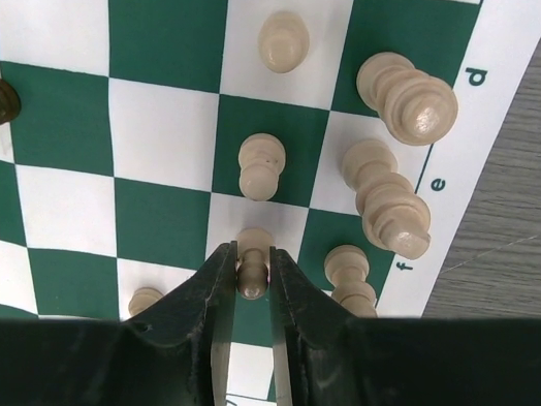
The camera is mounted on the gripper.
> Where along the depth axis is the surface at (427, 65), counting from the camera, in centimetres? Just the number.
12.8
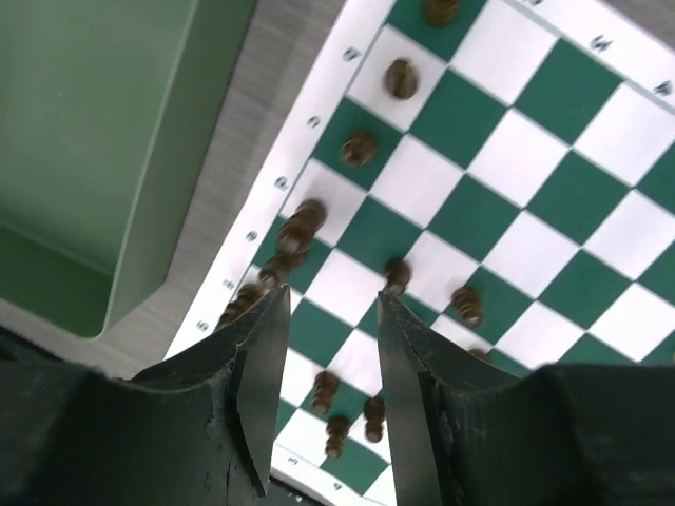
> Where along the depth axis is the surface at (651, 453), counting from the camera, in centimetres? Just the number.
3.1
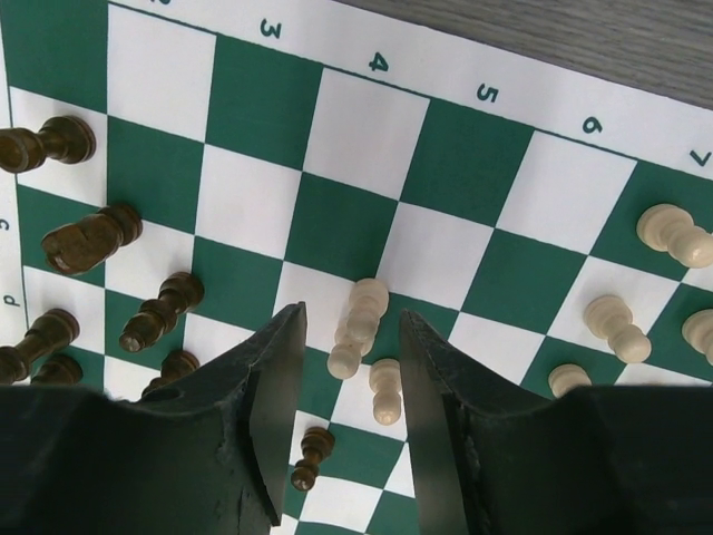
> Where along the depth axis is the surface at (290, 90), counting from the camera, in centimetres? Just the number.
14.8
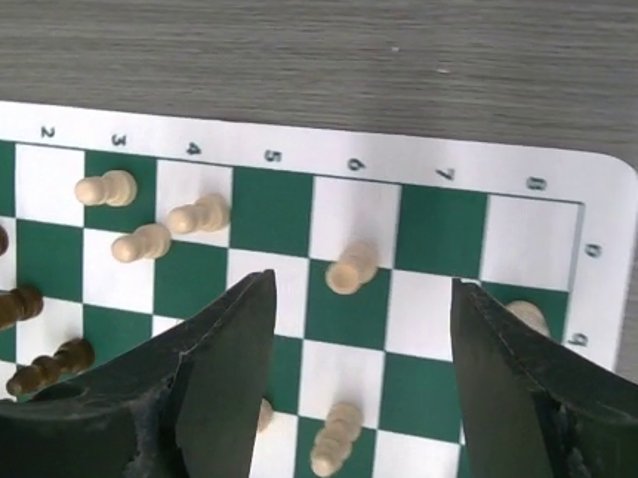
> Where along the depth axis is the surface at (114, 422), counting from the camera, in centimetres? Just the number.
6.1
